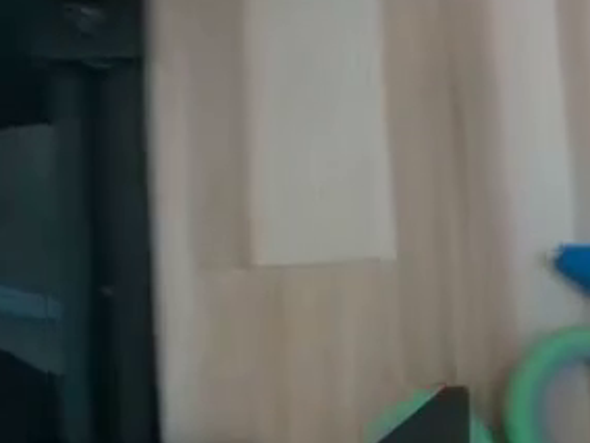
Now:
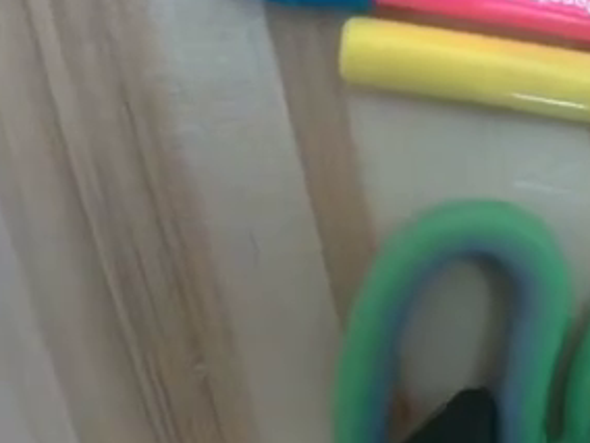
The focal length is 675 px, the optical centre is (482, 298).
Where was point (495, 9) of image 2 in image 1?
out of view
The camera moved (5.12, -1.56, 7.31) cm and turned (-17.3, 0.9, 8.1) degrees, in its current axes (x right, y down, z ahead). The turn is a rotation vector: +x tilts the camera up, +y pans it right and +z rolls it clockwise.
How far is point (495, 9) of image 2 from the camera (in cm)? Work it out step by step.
Same point in image 1: out of view, so can't triangulate
Depth ~ 8.4 cm
